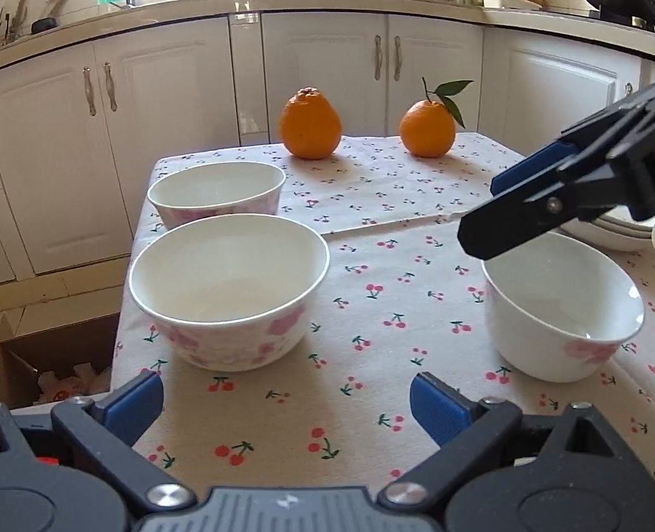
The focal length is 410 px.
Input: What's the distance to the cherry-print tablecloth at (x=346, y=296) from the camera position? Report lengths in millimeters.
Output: 280mm
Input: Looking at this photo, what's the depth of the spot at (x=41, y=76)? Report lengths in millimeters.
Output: 807mm
